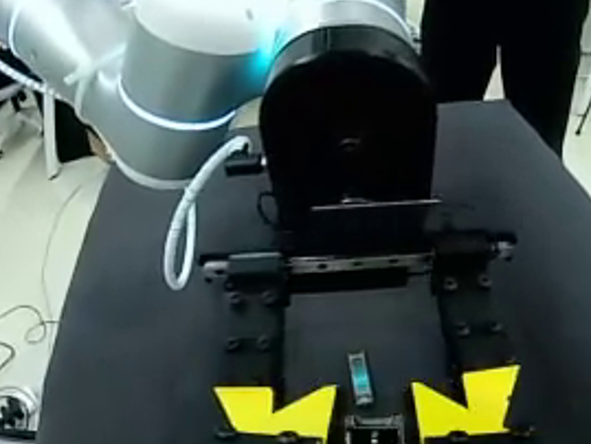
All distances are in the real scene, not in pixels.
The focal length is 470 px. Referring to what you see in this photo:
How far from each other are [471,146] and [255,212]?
31.7 cm

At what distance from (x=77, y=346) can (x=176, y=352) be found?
0.418ft

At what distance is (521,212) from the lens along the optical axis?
513 millimetres

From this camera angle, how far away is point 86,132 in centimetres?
232.1

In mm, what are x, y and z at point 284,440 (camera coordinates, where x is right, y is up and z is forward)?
(-3, -41, 81)

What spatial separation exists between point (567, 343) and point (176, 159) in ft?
1.249

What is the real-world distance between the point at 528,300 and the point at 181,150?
1.159 feet

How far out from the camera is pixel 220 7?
277mm

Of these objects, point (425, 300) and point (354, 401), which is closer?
point (354, 401)

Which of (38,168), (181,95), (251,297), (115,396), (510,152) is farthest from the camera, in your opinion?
(38,168)

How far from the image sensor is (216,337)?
452 mm

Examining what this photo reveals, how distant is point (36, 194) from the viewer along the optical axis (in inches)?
87.12

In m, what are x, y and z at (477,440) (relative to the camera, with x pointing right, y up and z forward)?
(0.033, -0.042, 0.077)

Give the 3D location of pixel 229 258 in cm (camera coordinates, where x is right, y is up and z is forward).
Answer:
(-2.8, -1.5, 19.4)

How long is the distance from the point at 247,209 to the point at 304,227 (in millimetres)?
401

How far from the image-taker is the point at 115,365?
0.442 m

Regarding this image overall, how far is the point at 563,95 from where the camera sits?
899 mm

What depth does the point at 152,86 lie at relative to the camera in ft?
0.976

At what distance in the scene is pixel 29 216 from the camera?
207.7 centimetres

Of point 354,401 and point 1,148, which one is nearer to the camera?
point 354,401

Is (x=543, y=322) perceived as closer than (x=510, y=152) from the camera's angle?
Yes

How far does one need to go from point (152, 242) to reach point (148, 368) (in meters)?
0.182

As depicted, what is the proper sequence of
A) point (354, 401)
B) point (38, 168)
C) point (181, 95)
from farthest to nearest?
point (38, 168) > point (354, 401) > point (181, 95)
